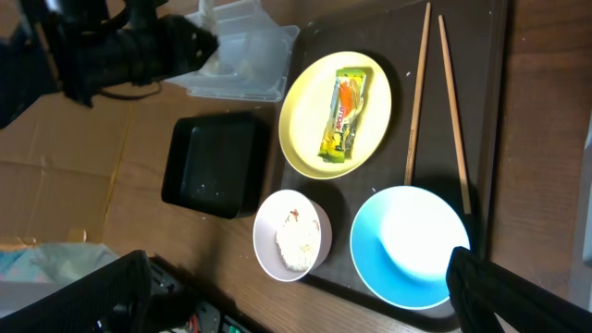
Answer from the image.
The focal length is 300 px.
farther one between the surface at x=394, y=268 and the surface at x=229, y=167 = surface at x=229, y=167
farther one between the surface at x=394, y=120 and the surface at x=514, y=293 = surface at x=394, y=120
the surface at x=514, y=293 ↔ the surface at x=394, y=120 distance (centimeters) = 33.3
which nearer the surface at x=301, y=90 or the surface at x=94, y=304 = surface at x=94, y=304
